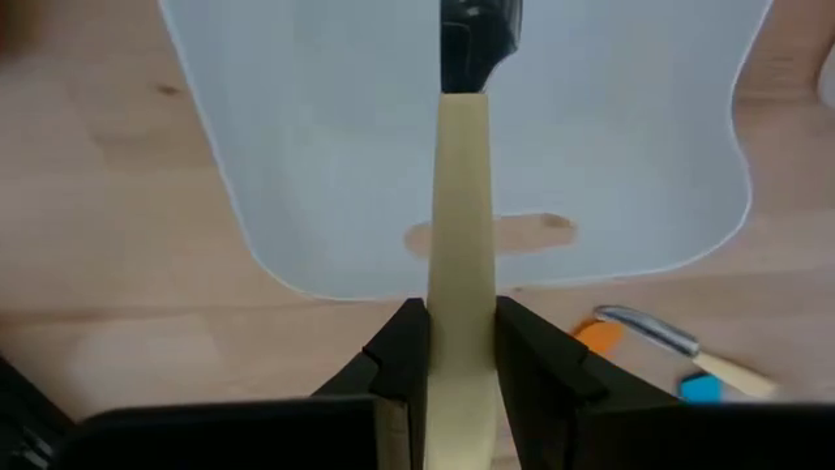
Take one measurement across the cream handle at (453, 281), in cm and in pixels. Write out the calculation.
Real size ≈ 1.5 cm
Endpoints: (430, 281), (493, 282)
Apparent size = √((493 − 430)² + (282 − 281)²) = 63 px
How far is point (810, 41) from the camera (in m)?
0.168
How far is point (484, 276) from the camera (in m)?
0.096
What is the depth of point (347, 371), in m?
0.069
